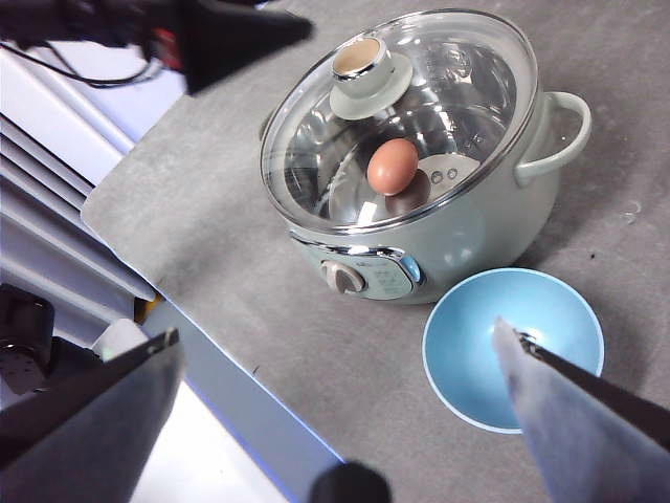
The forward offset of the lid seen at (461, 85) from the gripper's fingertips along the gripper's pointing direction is 333 mm.
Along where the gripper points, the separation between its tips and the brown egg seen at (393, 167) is 312 mm.
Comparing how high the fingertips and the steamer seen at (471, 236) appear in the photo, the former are lower.
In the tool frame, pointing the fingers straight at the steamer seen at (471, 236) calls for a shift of 95 mm to the right and 43 mm down.
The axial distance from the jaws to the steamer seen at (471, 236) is 211 mm.
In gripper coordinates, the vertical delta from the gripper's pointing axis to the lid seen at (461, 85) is 56 mm up.
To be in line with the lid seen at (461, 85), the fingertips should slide 106 mm to the right.
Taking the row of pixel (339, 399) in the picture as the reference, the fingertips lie above it.
